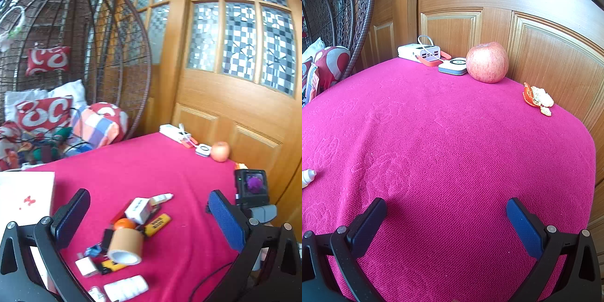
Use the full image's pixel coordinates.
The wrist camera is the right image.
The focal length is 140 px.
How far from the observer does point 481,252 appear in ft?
0.285

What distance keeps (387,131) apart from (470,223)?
0.136m

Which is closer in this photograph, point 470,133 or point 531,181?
point 531,181

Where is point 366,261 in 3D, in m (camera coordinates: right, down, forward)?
(-0.068, 0.087, 0.072)

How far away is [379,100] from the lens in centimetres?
20.4

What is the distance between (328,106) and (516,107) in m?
0.362

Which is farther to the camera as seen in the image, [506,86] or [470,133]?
[506,86]

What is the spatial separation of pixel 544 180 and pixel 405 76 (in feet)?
1.010

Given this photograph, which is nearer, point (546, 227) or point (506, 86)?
point (546, 227)

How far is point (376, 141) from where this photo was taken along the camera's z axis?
14.8 cm

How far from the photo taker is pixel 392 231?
9.3cm

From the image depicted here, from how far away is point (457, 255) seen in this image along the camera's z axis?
0.279ft

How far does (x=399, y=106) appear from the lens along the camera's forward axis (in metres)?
0.192

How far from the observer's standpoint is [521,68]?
24.9 cm

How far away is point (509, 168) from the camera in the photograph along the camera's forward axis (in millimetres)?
134

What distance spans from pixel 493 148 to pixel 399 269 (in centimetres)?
14.3

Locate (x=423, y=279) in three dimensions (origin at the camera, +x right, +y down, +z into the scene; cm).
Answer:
(-2.0, 9.3, 7.1)

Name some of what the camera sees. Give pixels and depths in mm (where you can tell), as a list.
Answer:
- white power bank (420,52): 296 mm
- wooden door (552,46)
- apple (487,62): 207 mm
- small white puck (454,66): 261 mm
